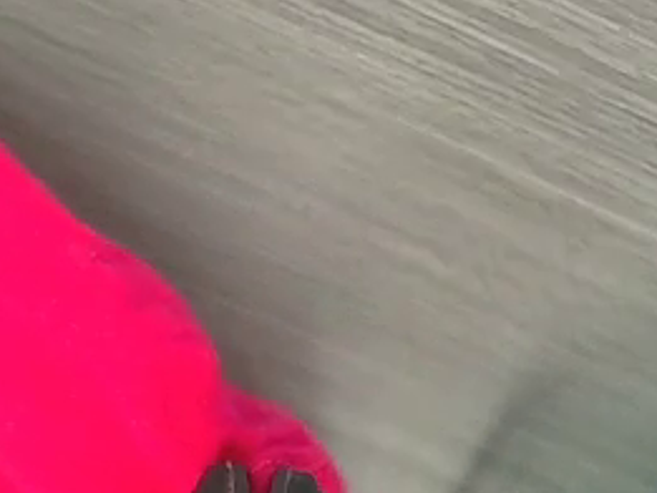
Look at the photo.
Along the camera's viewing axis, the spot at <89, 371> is 26 cm out.
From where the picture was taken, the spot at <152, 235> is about 29 cm away.
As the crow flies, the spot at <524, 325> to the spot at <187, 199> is 11 cm.
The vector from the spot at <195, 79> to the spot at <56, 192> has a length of 5 cm.
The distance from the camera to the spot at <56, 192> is 29 cm.
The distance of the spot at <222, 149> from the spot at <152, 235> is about 3 cm.
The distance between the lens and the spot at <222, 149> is 30 cm.
